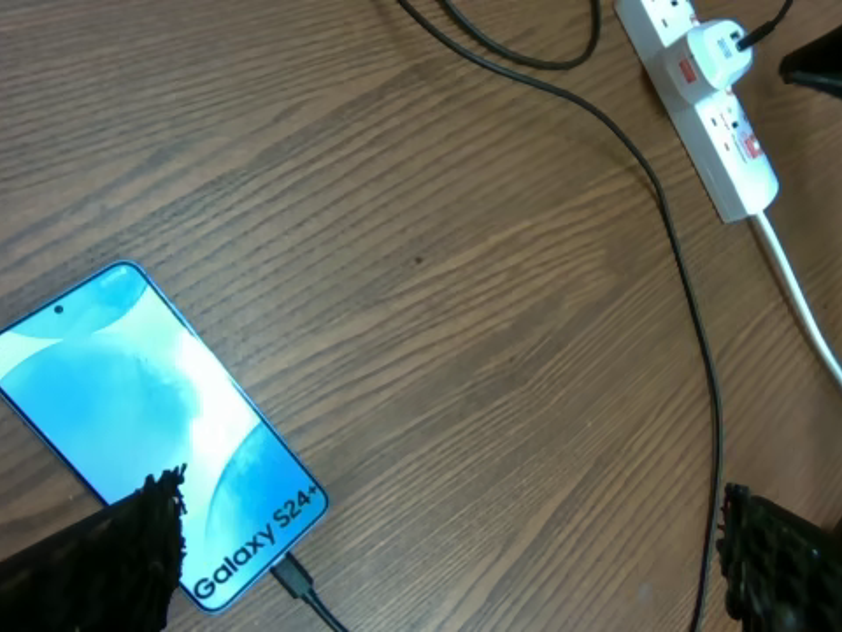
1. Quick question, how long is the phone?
I make the phone about 6.1 inches.
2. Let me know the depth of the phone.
Estimated at 10.0 inches.
